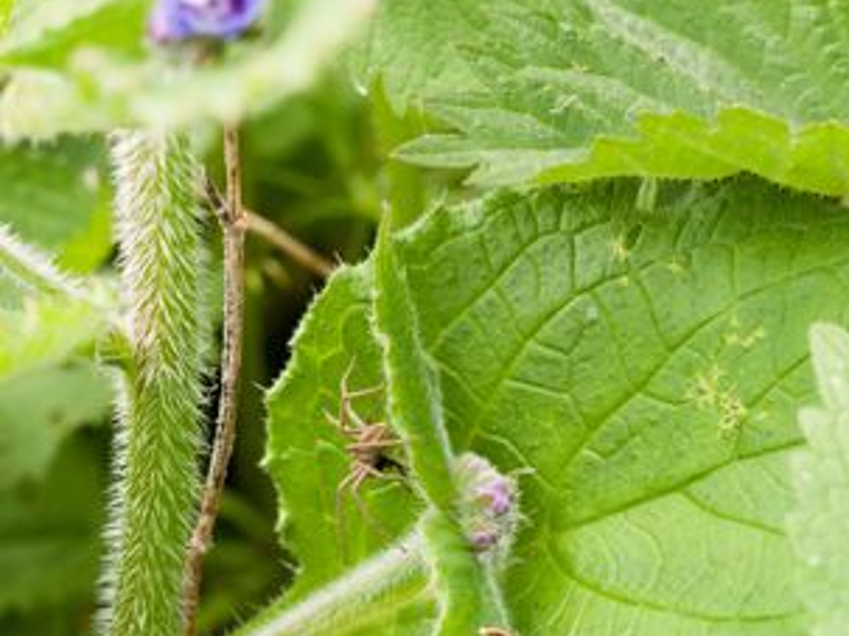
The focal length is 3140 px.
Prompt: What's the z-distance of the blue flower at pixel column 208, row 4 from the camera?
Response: I'd estimate 26.6 centimeters.

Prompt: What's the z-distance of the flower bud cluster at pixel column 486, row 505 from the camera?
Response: I'd estimate 31.5 centimeters.

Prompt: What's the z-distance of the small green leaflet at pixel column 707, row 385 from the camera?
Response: I'd estimate 31.3 centimeters.

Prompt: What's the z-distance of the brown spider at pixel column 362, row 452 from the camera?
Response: I'd estimate 32.6 centimeters.

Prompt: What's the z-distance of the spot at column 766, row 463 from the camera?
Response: I'd estimate 30.9 centimeters.

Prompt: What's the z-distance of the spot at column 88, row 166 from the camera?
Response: I'd estimate 41.8 centimeters.

